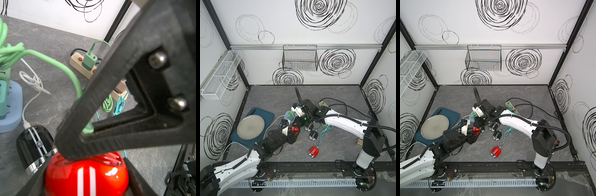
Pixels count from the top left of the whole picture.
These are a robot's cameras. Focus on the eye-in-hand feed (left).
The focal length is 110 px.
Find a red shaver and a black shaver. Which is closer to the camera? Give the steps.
Red shaver: pixel (84, 181), depth ≈ 5.9 cm
Black shaver: pixel (35, 145), depth ≈ 17.6 cm
Comparison: 5.9 < 17.6
Closer: red shaver
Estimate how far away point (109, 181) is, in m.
0.060
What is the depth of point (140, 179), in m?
0.063
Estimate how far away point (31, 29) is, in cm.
43.2
